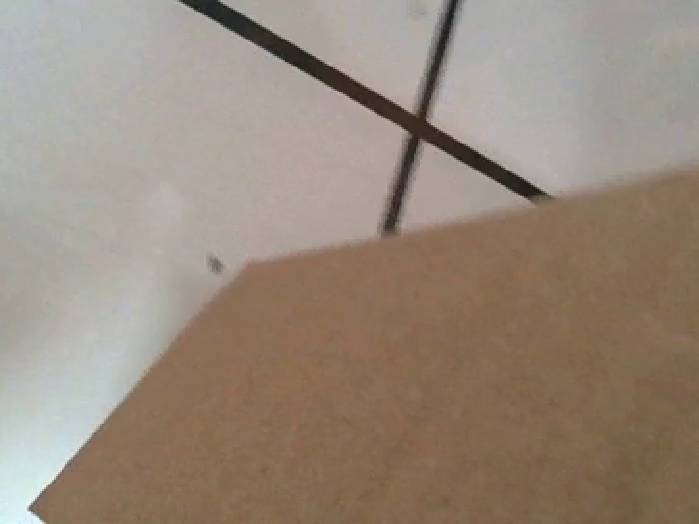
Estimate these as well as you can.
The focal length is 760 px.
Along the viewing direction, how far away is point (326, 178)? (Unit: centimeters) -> 15.0 centimeters
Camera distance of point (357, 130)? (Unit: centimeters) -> 15.4 centimeters
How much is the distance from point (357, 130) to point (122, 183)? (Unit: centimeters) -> 4.9 centimeters
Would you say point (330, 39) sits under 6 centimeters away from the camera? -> no
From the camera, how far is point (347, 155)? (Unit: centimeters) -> 15.3 centimeters
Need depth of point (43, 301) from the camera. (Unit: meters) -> 0.121 meters
